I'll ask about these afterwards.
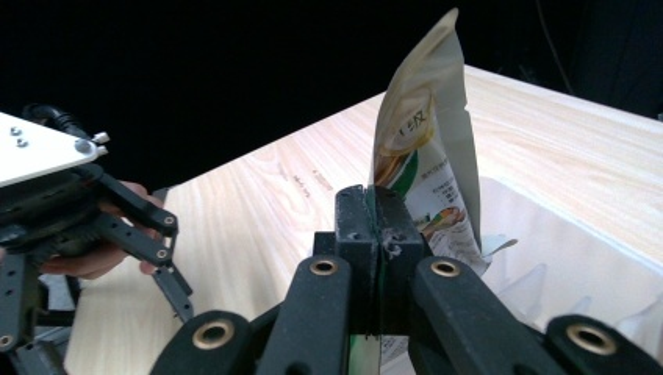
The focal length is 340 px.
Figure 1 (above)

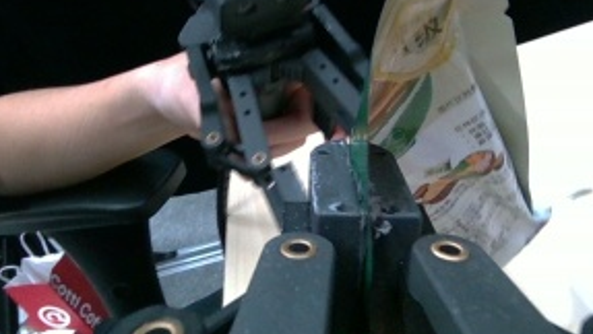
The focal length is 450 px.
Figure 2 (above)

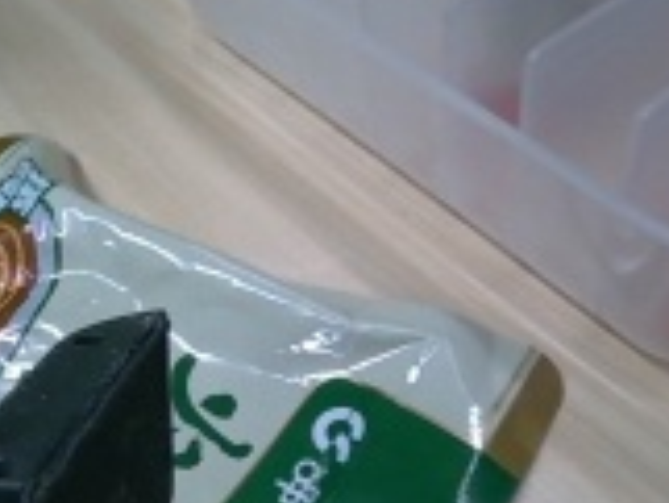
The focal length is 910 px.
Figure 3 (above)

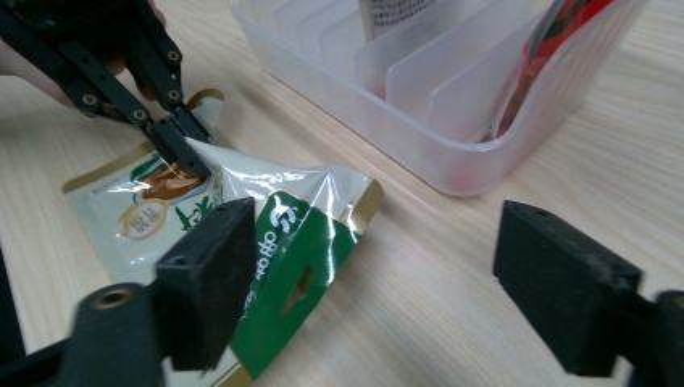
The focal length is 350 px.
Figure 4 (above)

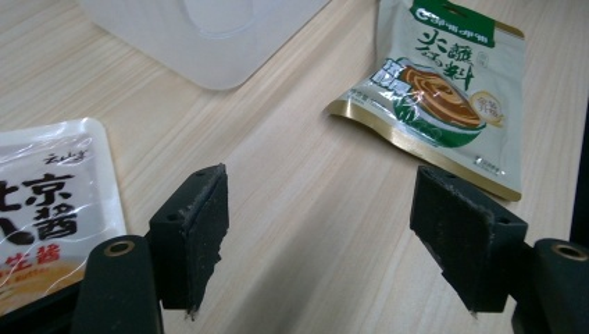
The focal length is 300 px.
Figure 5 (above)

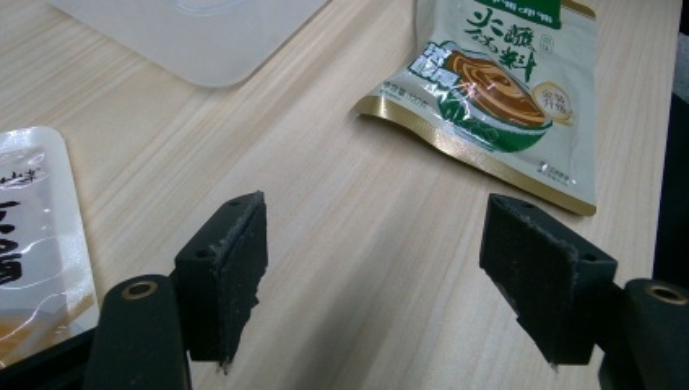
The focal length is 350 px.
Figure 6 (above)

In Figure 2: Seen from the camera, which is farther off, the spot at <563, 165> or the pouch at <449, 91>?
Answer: The spot at <563, 165>.
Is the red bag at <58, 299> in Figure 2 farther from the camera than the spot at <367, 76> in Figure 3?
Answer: Yes.
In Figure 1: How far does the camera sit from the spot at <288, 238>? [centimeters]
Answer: Approx. 34.3 centimeters.
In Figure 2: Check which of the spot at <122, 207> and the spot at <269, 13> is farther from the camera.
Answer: The spot at <122, 207>.
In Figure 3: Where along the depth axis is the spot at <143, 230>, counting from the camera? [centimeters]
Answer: Approx. 21.9 centimeters.
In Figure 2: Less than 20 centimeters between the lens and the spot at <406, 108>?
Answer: Yes.
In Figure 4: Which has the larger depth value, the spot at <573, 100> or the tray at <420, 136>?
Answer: The spot at <573, 100>.
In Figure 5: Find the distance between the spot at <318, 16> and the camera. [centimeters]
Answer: Approx. 24.3 centimeters.
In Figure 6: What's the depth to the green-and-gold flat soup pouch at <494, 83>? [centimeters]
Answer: Approx. 17.5 centimeters.
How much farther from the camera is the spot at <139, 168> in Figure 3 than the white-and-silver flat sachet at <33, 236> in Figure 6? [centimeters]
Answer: 13.8 centimeters.
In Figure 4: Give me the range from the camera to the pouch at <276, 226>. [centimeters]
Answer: Approx. 17.3 centimeters.
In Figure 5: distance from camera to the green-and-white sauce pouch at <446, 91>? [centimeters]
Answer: Approx. 18.9 centimeters.
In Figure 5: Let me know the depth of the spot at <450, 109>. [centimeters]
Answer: Approx. 18.5 centimeters.
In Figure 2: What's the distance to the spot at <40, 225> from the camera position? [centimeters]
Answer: Approx. 41.3 centimeters.
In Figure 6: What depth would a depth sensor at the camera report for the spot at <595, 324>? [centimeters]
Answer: Approx. 7.0 centimeters.
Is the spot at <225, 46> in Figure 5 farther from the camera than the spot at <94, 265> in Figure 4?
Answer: No.
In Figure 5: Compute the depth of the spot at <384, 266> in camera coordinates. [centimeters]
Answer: Approx. 15.3 centimeters.
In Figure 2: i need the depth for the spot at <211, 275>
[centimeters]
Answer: Approx. 134.3 centimeters.
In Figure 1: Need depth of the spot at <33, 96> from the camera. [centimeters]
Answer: Approx. 79.6 centimeters.
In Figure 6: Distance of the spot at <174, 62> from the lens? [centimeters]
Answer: Approx. 17.8 centimeters.
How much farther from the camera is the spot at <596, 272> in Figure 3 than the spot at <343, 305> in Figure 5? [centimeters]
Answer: 4.5 centimeters.
